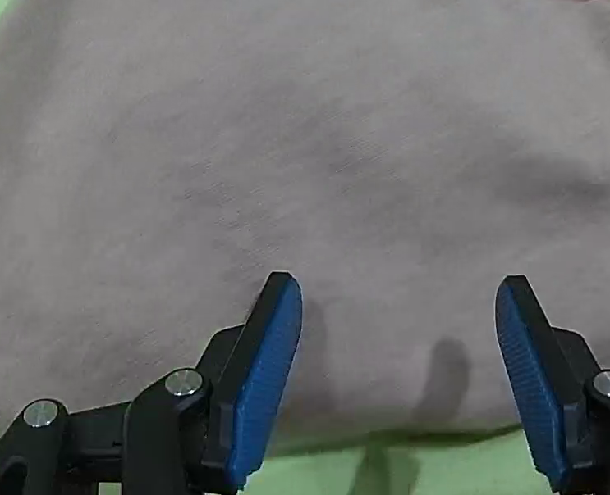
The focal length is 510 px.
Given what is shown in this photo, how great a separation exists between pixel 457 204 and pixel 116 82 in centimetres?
11.3

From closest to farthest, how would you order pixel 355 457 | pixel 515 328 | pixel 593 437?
pixel 593 437, pixel 515 328, pixel 355 457

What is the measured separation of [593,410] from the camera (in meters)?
0.068

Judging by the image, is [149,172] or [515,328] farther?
[149,172]

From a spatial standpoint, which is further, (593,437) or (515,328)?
(515,328)

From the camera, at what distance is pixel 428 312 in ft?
0.456

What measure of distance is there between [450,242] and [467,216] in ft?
0.034

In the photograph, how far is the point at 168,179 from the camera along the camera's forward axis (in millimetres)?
138

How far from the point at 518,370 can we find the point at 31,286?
0.392ft

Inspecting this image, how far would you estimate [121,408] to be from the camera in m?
0.082

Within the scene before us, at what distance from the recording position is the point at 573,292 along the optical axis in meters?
0.145

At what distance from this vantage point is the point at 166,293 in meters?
0.129

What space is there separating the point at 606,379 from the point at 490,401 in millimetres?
64

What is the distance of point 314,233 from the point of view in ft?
0.464

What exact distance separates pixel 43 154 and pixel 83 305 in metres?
0.047

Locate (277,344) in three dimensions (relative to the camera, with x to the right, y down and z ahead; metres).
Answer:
(-0.006, 0.019, 0.100)

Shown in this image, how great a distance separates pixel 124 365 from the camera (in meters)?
0.121

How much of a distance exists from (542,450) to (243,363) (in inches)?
2.04

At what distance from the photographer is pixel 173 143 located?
141 mm

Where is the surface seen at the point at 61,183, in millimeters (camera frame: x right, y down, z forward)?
(-71, -15, 134)

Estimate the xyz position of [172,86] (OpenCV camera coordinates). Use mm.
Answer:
(-42, -47, 145)

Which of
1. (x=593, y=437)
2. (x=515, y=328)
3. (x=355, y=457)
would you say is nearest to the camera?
(x=593, y=437)

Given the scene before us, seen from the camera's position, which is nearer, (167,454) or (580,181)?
(167,454)
